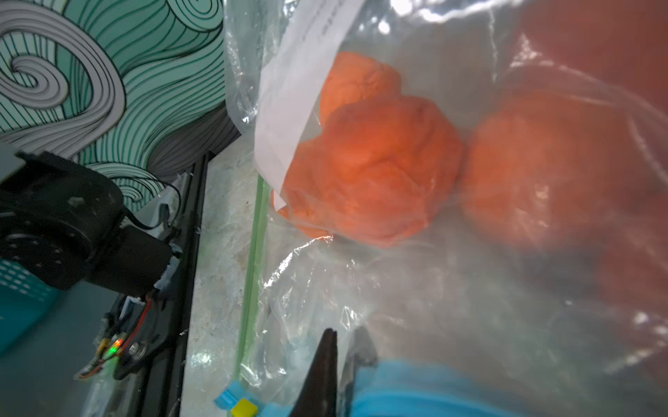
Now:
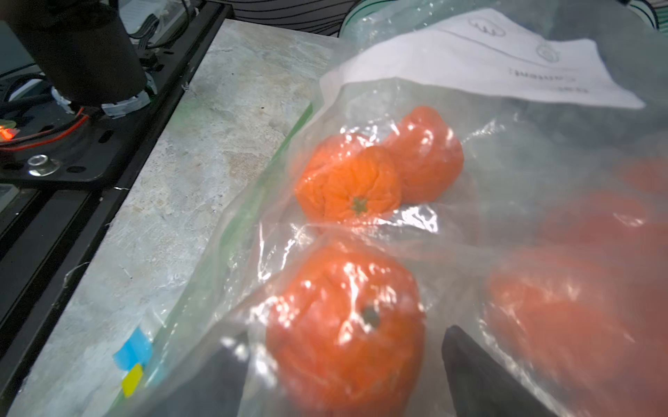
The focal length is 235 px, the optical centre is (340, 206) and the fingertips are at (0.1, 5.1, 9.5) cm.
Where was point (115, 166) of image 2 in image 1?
[175, 319]
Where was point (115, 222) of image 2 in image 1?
[187, 358]
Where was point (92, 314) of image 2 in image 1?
out of view
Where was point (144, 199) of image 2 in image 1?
[198, 329]
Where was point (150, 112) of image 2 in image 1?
[184, 266]
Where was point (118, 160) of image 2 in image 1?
[175, 314]
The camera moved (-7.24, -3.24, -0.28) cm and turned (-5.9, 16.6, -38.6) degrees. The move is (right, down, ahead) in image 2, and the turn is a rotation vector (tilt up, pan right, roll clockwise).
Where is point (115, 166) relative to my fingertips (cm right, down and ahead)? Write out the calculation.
Match in image 1: (175, 319)
Lens distortion: small
Without the rotation = (175, 319) rotated by (5.9, -16.6, 38.6) degrees = (8, 132)
Parallax in x = 8 - 115 = -107 px
Pixels from centre = 8 - 340 = -332 px
Depth = (focal length * move right - pixels from centre * move ahead) / parallax = (235 * (-7.24) - (-332) * (-0.28)) / (-107) = (-1701.4 - 92.96) / (-107) = -1794.36 / (-107) = 16.8 cm
Right of the camera: about -16.2 cm
Down from the camera: about -2.7 cm
Offset = (right, down, depth) - fingertips = (-16.2, -2.7, 16.8) - (0.1, 5.1, 9.5) = (-16.3, -7.8, 7.3) cm
If I closed now, would that point be between the fingertips? no
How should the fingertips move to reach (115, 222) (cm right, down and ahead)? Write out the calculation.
Match in image 1: (187, 358)
Lens distortion: small
Without the rotation = (187, 358) rotated by (5.9, -16.6, 38.6) degrees = (-6, 183)
Parallax in x = -6 - 115 = -121 px
Pixels from centre = -6 - 340 = -346 px
Depth = (focal length * move right - pixels from centre * move ahead) / parallax = (235 * (-7.24) - (-346) * (-0.28)) / (-121) = (-1701.4 - 96.88) / (-121) = -1798.28 / (-121) = 14.9 cm
Right of the camera: about -14.4 cm
Down from the camera: about 0.9 cm
Offset = (right, down, depth) - fingertips = (-14.4, 0.9, 14.9) - (0.1, 5.1, 9.5) = (-14.5, -4.2, 5.4) cm
If I closed now, would that point be between the fingertips? no
